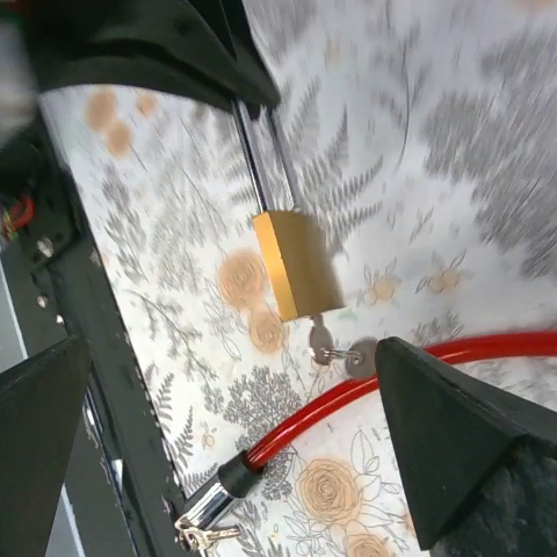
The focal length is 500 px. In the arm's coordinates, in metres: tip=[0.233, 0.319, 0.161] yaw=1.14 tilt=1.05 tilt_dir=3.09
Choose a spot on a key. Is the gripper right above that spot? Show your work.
Key: pixel (323, 344)
Spot straight below the gripper: (398, 329)
Offset right in the picture ~ -0.046 m
Offset up in the picture ~ -0.009 m
Picture right, in the arm's axes = (cos(yaw), sin(yaw)) = (cos(1.14), sin(1.14)) = (0.418, 0.909)
Picture up, in the arm's axes = (-sin(yaw), cos(yaw)) = (-0.909, 0.418)
Move = offset right * picture right + offset up * picture up = -0.046 * (0.418, 0.909) + (-0.009) * (-0.909, 0.418) = (-0.011, -0.046) m
Goal = tip + move = (0.233, 0.319) + (-0.011, -0.046) = (0.222, 0.273) m
Length of the move = sqrt((-0.011)**2 + (-0.046)**2) = 0.047 m
Lined up (within 0.02 m)? 0.047 >= 0.02, so no
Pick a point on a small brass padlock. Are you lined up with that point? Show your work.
Small brass padlock: pixel (297, 265)
Spot straight below the gripper: (398, 329)
Offset right in the picture ~ -0.009 m
Offset up in the picture ~ 0.030 m
Picture right, in the arm's axes = (cos(yaw), sin(yaw)) = (cos(1.14), sin(1.14)) = (0.418, 0.909)
Picture up, in the arm's axes = (-sin(yaw), cos(yaw)) = (-0.909, 0.418)
Move = offset right * picture right + offset up * picture up = -0.009 * (0.418, 0.909) + 0.030 * (-0.909, 0.418) = (-0.031, 0.004) m
Goal = tip + move = (0.233, 0.319) + (-0.031, 0.004) = (0.202, 0.323) m
Length of the move = sqrt((-0.031)**2 + 0.004**2) = 0.031 m
Lined up (within 0.02 m)? 0.031 >= 0.02, so no
